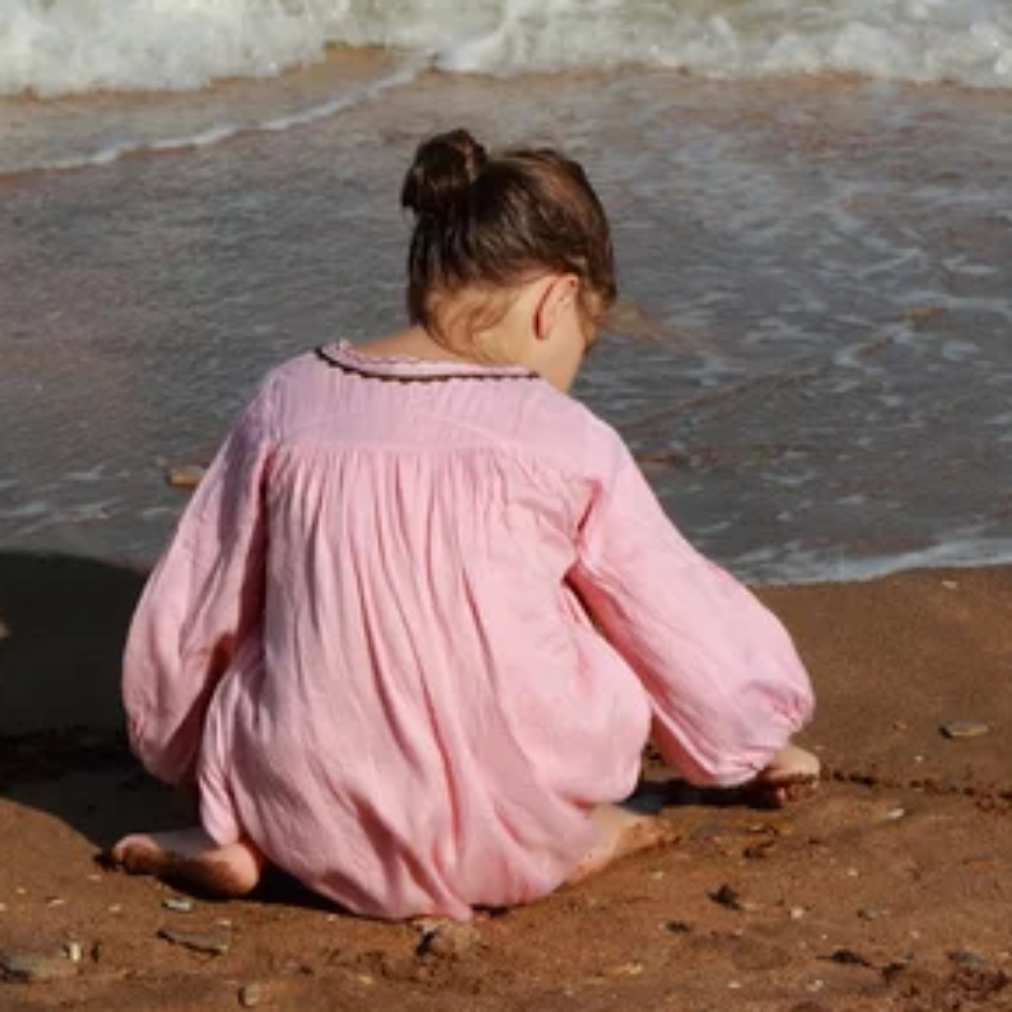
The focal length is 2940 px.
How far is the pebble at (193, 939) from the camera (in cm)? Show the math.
Edges: (157, 934), (230, 946)
Real span ~ 9.8 cm
Span in the image = sqrt((230 - 157)**2 + (946 - 934)**2) = 74 px
Depth = focal length * real span / span in the image = 2940 * 9.8 / 74 = 389.4 cm
